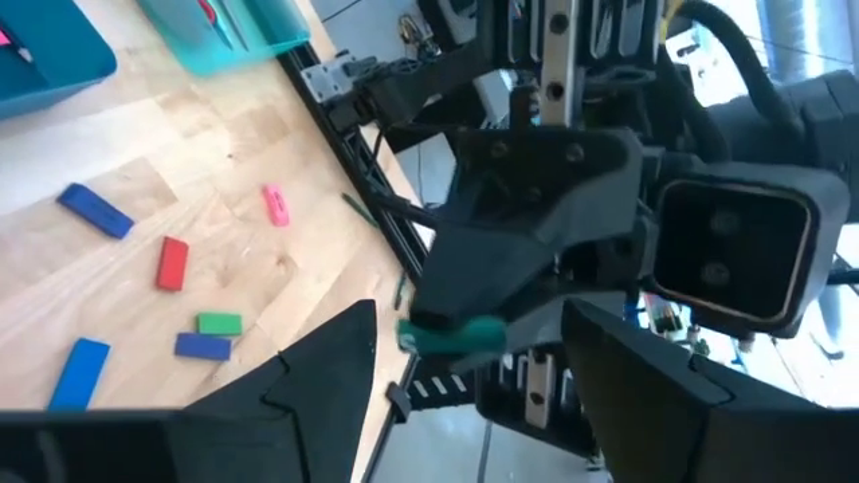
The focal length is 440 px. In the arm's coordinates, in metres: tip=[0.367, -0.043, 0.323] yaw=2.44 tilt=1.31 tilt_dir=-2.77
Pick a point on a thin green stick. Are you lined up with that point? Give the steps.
Thin green stick: at (450, 333)
Going straight down, the gripper lands at: (473, 321)
Error right in the picture ≈ -0.009 m
Error up in the picture ≈ -0.008 m
Picture right, in the arm's axes = (cos(yaw), sin(yaw)) = (cos(2.44), sin(2.44)) = (-0.764, 0.645)
Picture up, in the arm's axes = (-sin(yaw), cos(yaw)) = (-0.645, -0.764)
Move = error right × picture right + error up × picture up = -0.009 × (-0.764, 0.645) + (-0.008) × (-0.645, -0.764) = (0.012, 0.000) m
Target = tip + move = (0.367, -0.043) + (0.012, 0.000) = (0.379, -0.043) m
Length of the move = √(0.012² + 0.000²) = 0.012 m
Lined up (within 0.02 m)? 0.012 < 0.02, so yes
